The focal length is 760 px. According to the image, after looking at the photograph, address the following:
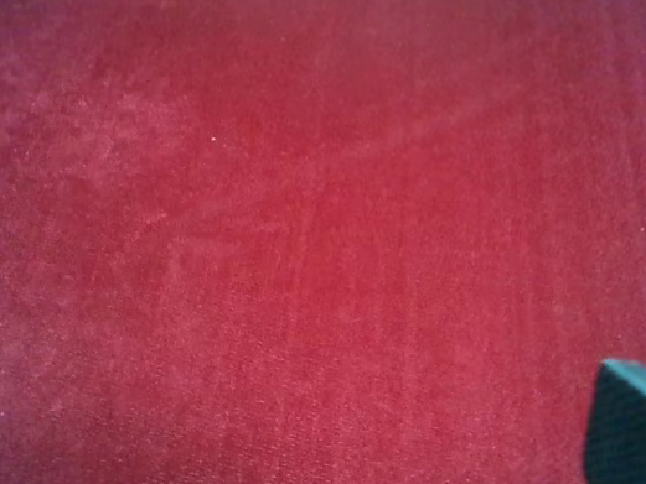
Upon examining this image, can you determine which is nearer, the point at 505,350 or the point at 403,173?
the point at 505,350

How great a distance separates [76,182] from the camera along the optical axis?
0.462 m

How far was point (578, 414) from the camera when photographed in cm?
37.2

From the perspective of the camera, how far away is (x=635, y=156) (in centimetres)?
46.2

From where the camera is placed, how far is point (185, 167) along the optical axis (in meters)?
0.466

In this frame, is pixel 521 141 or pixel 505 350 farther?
pixel 521 141

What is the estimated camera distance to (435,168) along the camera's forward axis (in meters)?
0.460

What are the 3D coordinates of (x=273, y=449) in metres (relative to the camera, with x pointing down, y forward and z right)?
(0.101, 0.365, -0.024)

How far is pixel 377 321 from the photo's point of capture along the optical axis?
0.403 m

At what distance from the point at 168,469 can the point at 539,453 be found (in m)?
0.177

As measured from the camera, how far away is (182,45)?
52.9 cm

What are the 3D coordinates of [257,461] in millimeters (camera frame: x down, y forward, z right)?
(105, 362, -32)

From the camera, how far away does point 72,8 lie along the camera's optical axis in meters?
0.553

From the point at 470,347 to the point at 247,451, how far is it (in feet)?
0.411

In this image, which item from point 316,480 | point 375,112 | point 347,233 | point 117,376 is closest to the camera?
point 316,480

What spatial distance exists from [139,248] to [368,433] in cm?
16.9

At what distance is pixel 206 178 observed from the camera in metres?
0.461

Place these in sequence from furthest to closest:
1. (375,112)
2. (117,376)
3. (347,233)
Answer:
(375,112)
(347,233)
(117,376)

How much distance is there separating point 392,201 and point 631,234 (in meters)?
0.134

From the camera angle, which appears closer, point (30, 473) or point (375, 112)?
point (30, 473)

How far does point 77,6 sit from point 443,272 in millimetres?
334

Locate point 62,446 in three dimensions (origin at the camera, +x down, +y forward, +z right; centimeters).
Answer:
(10.0, 36.9, -12.7)

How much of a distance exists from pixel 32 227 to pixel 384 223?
205 millimetres
